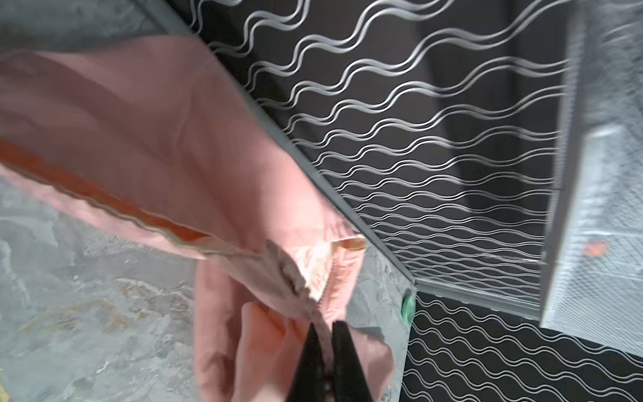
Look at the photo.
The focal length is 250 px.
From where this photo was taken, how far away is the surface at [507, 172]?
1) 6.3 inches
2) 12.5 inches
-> 2
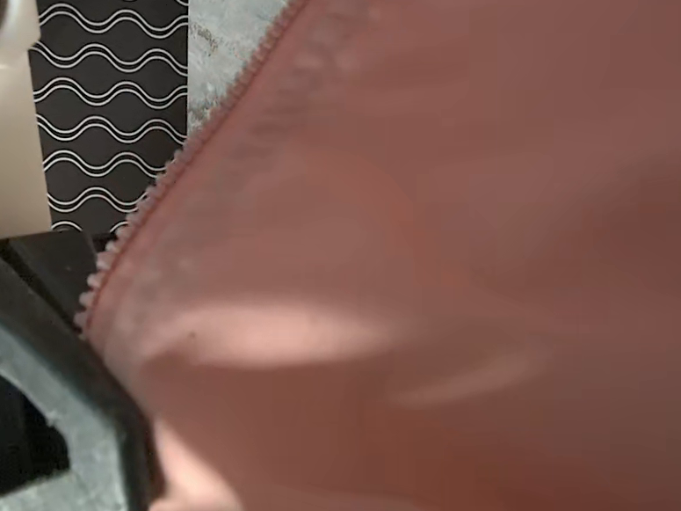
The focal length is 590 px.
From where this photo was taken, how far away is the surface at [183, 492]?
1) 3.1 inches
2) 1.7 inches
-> 1
